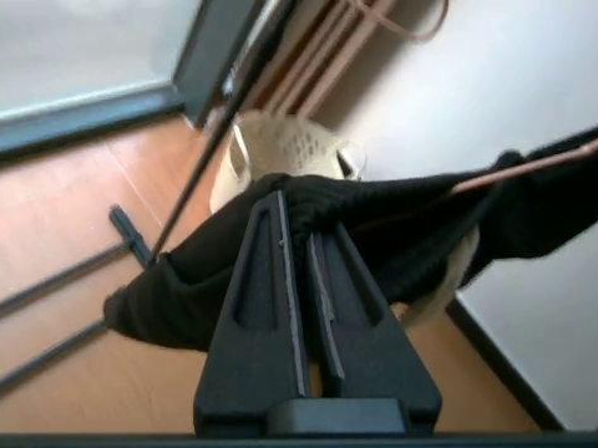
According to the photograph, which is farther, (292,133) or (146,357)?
(292,133)

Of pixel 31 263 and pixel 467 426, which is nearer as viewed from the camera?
pixel 31 263

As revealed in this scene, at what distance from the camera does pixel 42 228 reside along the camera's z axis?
40.99 inches

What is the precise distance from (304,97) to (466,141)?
582 millimetres

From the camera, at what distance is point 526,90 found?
1263 mm

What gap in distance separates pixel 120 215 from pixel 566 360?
1607 millimetres

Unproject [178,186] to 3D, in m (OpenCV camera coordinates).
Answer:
(-0.408, -0.129, 1.347)

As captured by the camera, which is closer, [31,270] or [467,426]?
[31,270]

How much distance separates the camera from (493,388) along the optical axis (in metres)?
1.66

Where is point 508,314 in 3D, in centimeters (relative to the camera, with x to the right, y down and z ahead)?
(78.1, 33.9, 158.9)

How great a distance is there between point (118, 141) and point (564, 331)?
65.56 inches

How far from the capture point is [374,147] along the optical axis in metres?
1.65

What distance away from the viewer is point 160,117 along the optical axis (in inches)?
56.86

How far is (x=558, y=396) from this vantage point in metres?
1.61

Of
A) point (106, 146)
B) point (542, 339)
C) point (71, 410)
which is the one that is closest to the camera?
point (71, 410)

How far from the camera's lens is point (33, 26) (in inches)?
36.29

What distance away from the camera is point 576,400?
1.57m

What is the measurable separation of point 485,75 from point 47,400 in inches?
59.00

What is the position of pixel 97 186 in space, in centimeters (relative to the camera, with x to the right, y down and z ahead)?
(-61.2, -11.6, 118.5)

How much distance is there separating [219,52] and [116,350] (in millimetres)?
925

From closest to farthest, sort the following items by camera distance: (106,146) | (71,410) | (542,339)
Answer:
(71,410), (106,146), (542,339)

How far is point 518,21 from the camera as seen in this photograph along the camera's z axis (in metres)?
1.20

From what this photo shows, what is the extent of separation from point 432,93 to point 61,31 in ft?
3.77
